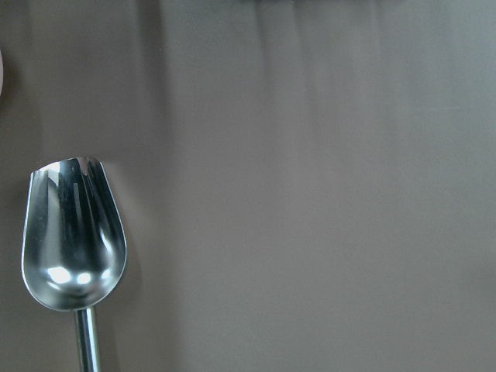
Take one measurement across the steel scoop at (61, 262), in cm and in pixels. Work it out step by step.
Actual size ≈ 9.7 cm
Edge pixels: (21, 259), (124, 267)
Size in the image = √((124 − 21)² + (267 − 259)²) = 103 px
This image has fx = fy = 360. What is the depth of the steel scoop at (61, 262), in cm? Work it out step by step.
Distance = focal length × actual size ÷ size in the image = 360 × 9.7 ÷ 103 = 33.9 cm
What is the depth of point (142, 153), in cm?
37.6
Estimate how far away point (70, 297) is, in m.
0.333
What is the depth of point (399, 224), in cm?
38.3
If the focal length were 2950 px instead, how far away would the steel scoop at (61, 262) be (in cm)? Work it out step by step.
Distance = focal length × actual size ÷ size in the image = 2950 × 9.7 ÷ 103 = 277.8 cm
